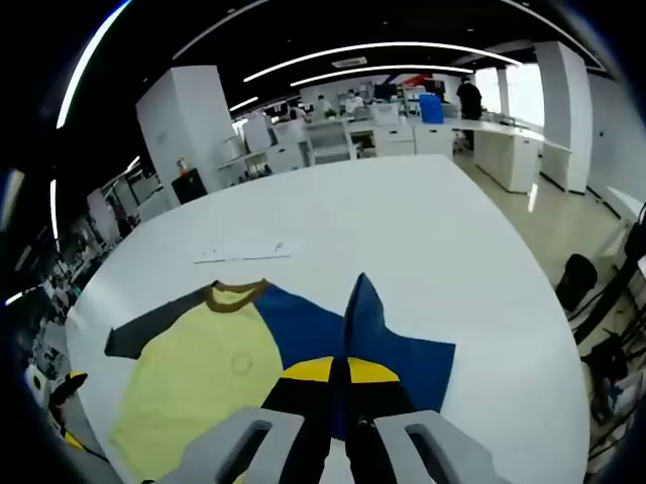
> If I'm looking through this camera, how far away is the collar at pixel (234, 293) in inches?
around 13.4 inches
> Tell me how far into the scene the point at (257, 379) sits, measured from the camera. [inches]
around 8.4 inches
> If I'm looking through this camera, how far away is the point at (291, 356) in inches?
around 9.2 inches
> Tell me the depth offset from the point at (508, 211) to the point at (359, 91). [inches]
around 128.8 inches
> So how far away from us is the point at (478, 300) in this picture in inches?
around 9.2 inches
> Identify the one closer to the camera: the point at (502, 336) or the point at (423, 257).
the point at (502, 336)
